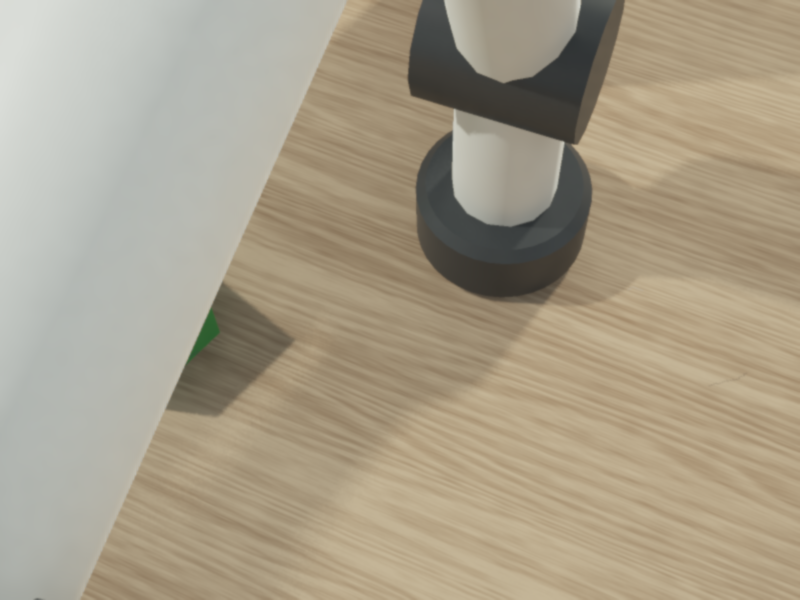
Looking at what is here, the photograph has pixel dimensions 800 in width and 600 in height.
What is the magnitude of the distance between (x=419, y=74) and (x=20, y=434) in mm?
285

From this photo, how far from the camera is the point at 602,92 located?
539 millimetres

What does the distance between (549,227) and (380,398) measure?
0.311 ft

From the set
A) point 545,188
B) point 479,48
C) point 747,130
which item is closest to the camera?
point 479,48

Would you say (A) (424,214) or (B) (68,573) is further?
(A) (424,214)

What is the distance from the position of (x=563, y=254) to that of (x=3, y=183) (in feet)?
1.180

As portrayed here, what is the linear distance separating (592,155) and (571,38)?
0.155 m

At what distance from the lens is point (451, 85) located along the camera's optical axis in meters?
0.391

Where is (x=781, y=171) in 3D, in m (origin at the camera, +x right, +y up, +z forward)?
(0.166, 0.056, 0.516)

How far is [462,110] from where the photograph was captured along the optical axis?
0.403 m

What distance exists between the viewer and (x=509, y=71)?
0.373 m

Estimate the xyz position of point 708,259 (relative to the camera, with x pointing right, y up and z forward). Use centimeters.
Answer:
(12.9, 1.7, 49.6)

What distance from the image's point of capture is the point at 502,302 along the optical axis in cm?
48.8

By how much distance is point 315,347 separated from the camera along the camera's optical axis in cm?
48.0

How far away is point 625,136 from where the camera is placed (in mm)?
527

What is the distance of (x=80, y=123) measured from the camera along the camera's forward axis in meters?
0.130

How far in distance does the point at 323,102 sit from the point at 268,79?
15.82 inches

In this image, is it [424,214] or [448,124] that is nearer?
[424,214]

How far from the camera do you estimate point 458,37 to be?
36.9 cm

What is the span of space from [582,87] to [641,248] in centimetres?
14.0

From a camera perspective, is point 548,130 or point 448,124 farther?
point 448,124

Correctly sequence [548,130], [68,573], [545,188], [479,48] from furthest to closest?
[545,188] → [548,130] → [479,48] → [68,573]

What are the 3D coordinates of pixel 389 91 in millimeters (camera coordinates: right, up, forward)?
(-5, 96, 542)
